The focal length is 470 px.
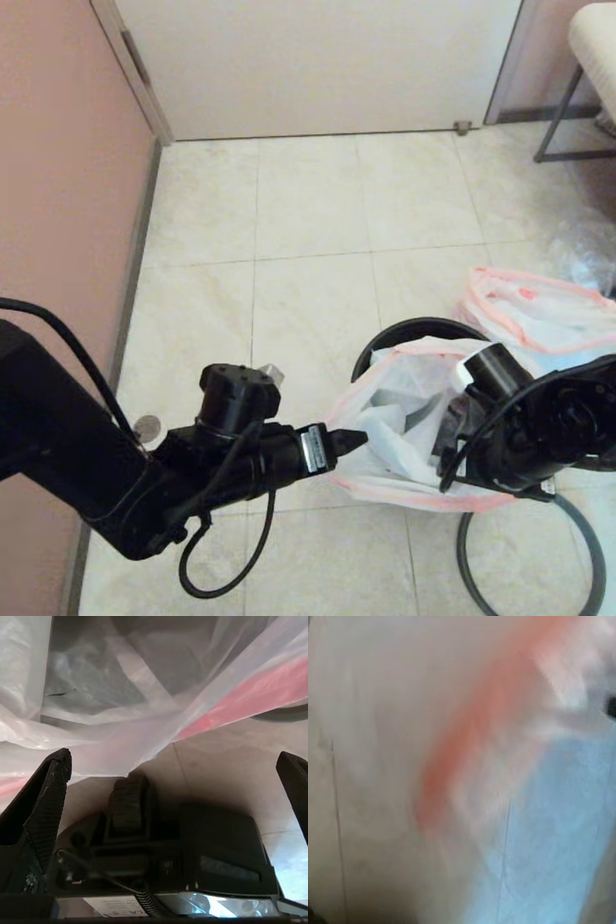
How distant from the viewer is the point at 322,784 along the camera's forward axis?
483mm

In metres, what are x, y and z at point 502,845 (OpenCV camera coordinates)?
(0.061, 0.119, 0.763)

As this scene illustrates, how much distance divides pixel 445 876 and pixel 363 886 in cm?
14.6

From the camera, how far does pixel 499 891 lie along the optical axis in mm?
812

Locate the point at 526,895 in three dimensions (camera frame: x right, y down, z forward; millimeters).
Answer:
(113, 226, 881)

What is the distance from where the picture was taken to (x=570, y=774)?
81.7cm

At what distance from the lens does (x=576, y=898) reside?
3.369 feet

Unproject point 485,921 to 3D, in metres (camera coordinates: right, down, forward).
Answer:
(0.036, 0.254, 0.817)

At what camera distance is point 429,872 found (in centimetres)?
66.5

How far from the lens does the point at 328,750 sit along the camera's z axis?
473mm

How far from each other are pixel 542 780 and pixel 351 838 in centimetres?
35.3

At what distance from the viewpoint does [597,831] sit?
97.2 centimetres

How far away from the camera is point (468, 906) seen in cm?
76.5

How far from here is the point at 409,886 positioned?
648 millimetres
